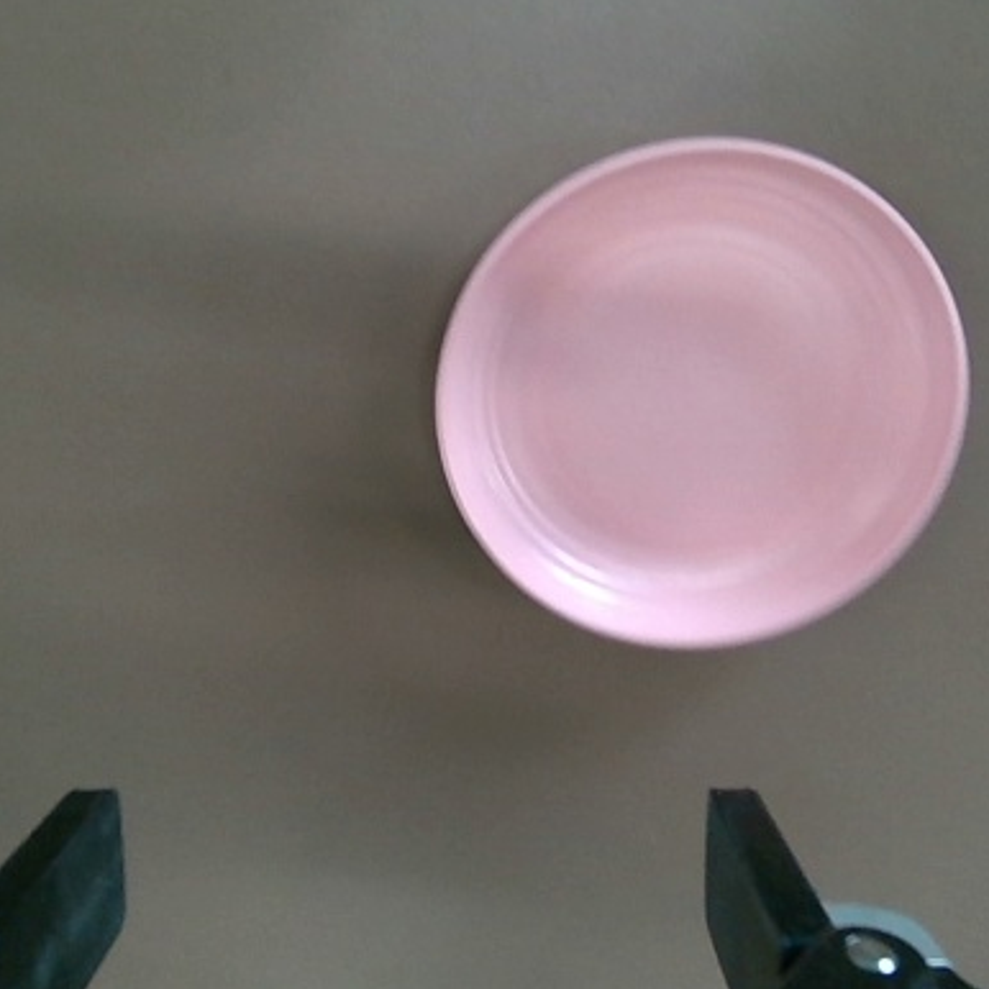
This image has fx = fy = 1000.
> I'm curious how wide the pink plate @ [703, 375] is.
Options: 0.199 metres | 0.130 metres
0.199 metres
